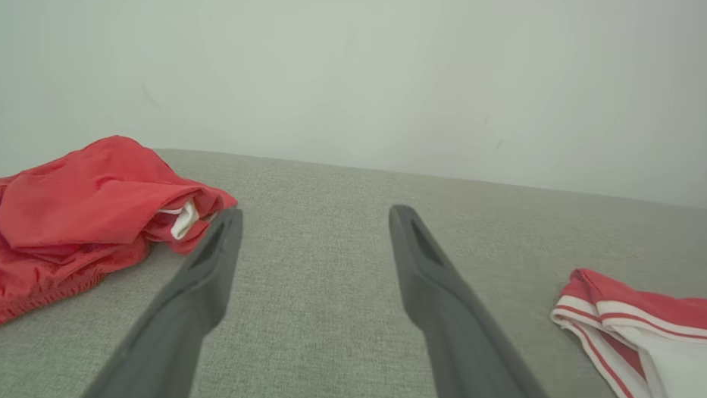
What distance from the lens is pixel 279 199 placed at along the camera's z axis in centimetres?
35.8

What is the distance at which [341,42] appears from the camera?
21.65 inches

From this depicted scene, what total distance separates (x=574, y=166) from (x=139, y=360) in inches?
28.53

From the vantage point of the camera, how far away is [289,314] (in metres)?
0.23

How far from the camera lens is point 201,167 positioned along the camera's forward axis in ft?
1.36

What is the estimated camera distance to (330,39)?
1.795 ft

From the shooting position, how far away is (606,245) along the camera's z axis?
1.200 feet

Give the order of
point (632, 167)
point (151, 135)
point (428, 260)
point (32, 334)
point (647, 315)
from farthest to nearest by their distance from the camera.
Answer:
point (632, 167)
point (151, 135)
point (647, 315)
point (32, 334)
point (428, 260)

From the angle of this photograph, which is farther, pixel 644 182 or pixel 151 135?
pixel 644 182

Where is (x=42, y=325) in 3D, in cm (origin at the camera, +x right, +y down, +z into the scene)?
(-19.4, 7.9, 20.1)

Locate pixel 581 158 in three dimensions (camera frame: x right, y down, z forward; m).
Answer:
(0.377, -0.068, 0.647)

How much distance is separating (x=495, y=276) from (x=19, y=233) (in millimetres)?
337

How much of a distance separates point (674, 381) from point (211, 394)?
0.874 ft

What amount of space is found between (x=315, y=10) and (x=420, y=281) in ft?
1.76

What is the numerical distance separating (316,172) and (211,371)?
26.9cm

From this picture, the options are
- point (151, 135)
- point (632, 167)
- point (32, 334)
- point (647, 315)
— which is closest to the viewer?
point (32, 334)

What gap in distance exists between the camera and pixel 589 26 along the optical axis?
557 mm

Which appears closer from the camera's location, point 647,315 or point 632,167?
point 647,315

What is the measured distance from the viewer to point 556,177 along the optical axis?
66.2 cm

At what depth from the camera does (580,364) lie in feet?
0.78

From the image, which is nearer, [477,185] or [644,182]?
[477,185]

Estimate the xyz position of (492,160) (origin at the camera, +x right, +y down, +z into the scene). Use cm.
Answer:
(23.2, -6.5, 64.4)

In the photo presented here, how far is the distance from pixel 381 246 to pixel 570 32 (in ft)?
1.55
